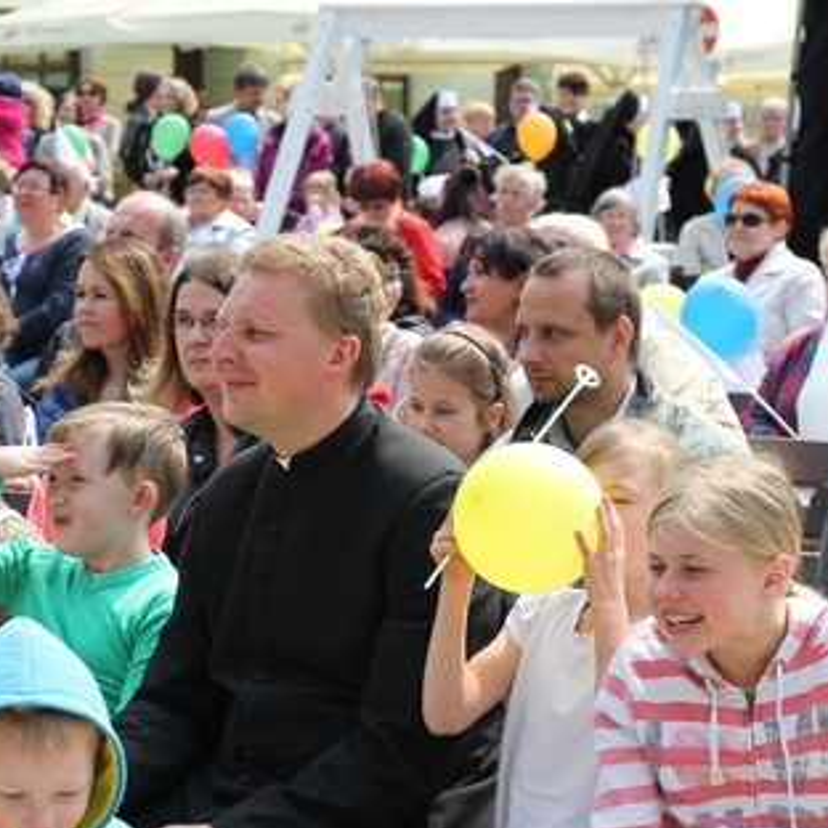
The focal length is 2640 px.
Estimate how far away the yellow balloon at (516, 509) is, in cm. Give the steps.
Endpoints: (449, 516), (599, 516)
True size ≈ 24.1 cm
Apparent size = 599 − 449 = 150 px
Depth = focal length × true size ÷ apparent size = 2640 × 24.1 ÷ 150 = 424.2 cm
